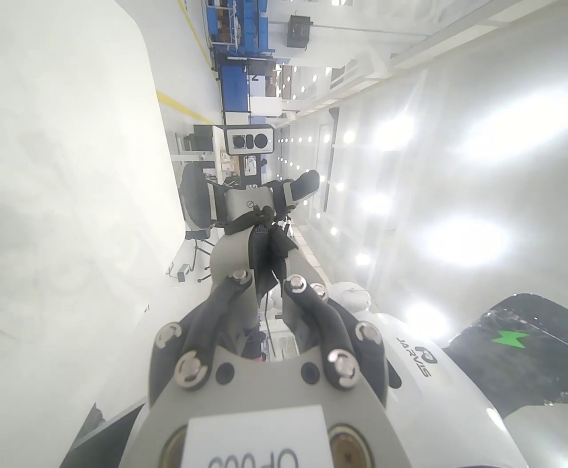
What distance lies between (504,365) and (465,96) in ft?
15.561

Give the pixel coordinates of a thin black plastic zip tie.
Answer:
(246,224)

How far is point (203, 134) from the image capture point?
2453 mm

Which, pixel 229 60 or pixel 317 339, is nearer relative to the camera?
pixel 317 339

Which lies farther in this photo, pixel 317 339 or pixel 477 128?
pixel 477 128

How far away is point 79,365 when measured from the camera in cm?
27.9

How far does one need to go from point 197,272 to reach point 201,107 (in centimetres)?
308.1

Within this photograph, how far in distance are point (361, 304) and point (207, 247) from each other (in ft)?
11.225

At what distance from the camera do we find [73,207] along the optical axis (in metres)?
0.286

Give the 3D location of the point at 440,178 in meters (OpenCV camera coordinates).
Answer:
(3.115, -0.999, 3.678)

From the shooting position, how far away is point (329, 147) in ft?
21.093

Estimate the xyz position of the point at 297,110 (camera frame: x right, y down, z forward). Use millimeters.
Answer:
(786, -4014, 6506)

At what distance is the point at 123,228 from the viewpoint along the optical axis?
15.51 inches

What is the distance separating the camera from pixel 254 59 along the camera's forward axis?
501.7 cm

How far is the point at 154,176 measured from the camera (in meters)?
0.540

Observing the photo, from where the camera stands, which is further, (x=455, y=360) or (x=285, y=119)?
(x=285, y=119)

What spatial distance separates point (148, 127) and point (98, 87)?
0.175 meters

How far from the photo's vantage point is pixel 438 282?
3794 millimetres
